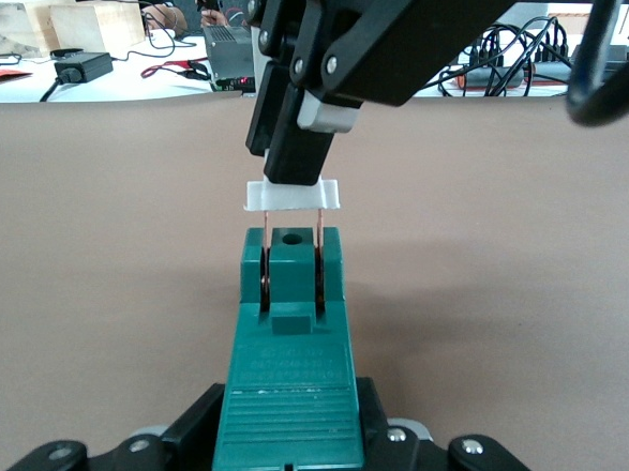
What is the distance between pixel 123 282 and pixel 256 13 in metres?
0.149

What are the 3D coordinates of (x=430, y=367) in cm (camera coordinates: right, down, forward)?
(4.9, 5.6, 17.2)

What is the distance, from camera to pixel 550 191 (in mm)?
314

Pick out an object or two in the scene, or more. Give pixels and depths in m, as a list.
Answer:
- white handle (293, 195): 0.174 m

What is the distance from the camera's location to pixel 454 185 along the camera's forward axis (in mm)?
322

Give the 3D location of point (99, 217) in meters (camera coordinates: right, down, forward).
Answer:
(-0.146, -0.012, 0.281)

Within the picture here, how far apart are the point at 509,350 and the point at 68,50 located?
101.6 centimetres

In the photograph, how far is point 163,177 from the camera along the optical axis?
33.7 centimetres

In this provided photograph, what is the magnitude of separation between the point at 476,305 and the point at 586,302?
0.057 meters

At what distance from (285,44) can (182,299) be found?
12.9 cm

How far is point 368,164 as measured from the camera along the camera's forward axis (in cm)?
35.7

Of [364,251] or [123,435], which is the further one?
[364,251]

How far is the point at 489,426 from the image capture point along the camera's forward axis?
0.489ft

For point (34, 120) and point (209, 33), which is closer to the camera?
point (34, 120)

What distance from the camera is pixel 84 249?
0.248 m

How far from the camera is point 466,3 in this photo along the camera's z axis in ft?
0.341

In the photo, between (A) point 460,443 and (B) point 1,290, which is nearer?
(A) point 460,443

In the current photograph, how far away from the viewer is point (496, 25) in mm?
637
